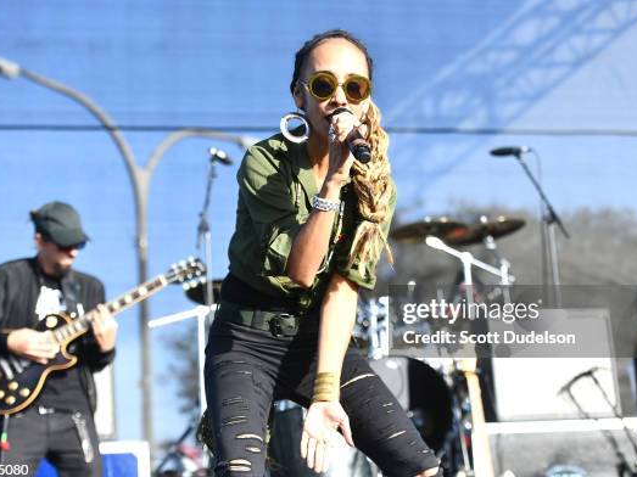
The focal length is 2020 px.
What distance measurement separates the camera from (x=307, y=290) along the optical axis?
4.91m

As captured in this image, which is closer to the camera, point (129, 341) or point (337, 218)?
point (337, 218)

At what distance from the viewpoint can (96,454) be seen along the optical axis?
8.38m

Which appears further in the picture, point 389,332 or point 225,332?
point 389,332

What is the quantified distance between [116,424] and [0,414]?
3.12 meters

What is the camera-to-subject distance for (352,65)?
15.7 feet

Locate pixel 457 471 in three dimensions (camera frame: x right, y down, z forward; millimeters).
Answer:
(717, 1205, 10452)

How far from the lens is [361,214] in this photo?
475cm

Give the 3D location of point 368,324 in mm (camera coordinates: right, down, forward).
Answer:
(281, 484, 11398)

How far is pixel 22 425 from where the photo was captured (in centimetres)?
812

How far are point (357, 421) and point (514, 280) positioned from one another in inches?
354

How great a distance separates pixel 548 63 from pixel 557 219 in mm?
1752

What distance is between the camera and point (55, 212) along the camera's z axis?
9.10 metres

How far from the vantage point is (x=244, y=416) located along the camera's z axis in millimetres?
4461

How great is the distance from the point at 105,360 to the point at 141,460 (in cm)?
54

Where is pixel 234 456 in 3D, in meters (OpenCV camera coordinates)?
(-0.18, 0.47, 4.37)

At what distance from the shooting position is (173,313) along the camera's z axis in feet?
40.7

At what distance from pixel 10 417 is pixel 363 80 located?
152 inches

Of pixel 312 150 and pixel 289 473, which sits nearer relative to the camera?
pixel 312 150

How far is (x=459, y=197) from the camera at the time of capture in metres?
14.4

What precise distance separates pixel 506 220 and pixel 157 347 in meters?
2.51

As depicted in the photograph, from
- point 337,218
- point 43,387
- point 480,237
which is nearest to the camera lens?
point 337,218

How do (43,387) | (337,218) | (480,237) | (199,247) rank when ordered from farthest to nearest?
(480,237)
(199,247)
(43,387)
(337,218)
